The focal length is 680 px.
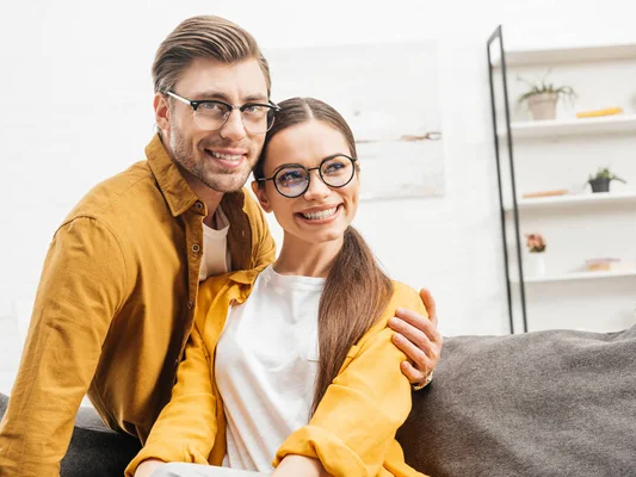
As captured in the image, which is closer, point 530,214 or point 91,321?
point 91,321

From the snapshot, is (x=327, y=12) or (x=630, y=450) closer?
(x=630, y=450)

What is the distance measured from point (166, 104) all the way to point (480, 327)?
2.65 m

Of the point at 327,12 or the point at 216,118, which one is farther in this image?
the point at 327,12

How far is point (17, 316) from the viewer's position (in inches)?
146

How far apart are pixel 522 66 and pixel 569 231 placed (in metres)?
0.97

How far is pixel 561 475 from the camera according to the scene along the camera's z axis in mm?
1160

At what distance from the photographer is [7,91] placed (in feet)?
12.2

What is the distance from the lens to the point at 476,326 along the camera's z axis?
12.3 ft

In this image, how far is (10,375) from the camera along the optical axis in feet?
12.1

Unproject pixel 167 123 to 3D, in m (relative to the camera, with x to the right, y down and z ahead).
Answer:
(-0.35, -0.26, 1.56)

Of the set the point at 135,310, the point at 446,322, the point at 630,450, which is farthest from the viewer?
the point at 446,322

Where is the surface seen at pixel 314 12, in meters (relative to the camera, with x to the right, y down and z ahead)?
(-0.02, -1.25, 3.77)

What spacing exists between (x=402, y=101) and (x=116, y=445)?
2629 millimetres

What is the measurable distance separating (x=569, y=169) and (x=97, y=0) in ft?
9.12

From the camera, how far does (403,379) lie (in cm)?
131

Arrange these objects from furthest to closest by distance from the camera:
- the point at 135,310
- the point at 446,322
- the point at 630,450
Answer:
the point at 446,322, the point at 135,310, the point at 630,450

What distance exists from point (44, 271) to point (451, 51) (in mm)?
2995

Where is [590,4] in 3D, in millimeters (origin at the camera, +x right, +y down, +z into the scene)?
(1530, -1318, 3836)

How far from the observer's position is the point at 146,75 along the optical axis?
3.75 meters

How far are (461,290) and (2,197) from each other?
2569mm

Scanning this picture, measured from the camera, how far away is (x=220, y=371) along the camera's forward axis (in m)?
1.38

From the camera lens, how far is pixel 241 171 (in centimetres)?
146
